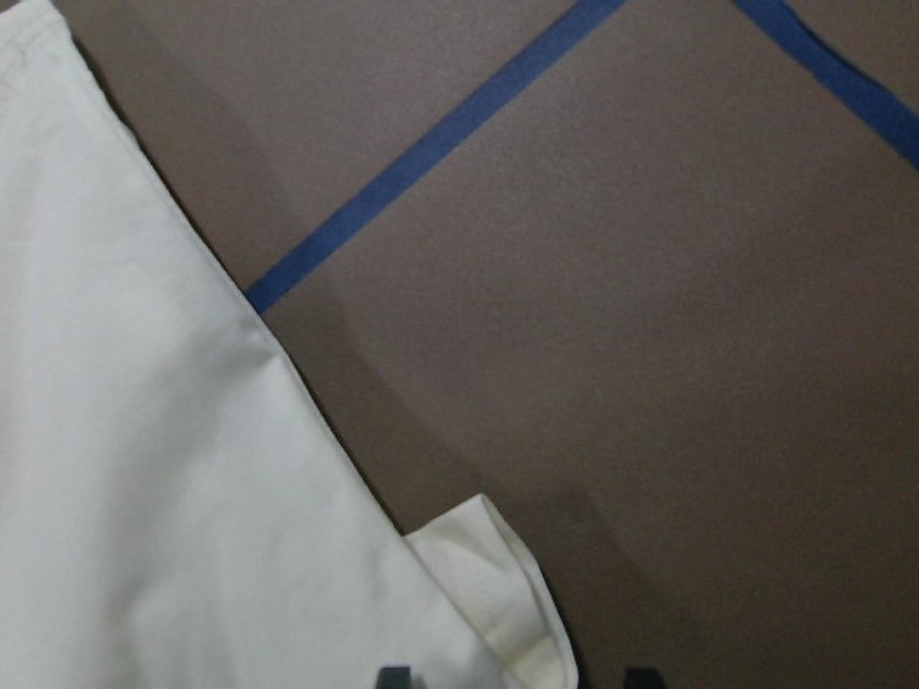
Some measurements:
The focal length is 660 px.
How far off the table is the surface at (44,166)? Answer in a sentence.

Measured up from the table, the surface at (44,166) is at 0.017 m.

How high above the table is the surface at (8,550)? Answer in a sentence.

Measured up from the table, the surface at (8,550) is at 0.017 m.

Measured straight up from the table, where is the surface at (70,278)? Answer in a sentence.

Measured up from the table, the surface at (70,278) is at 0.017 m.

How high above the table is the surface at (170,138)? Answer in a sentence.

Relative to the table, the height of the surface at (170,138) is 0.000 m.

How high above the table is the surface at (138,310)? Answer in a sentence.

The surface at (138,310) is 0.015 m above the table.

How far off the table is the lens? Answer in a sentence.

The lens's height over the table is 0.181 m.

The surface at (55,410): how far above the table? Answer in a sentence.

The surface at (55,410) is 0.017 m above the table.

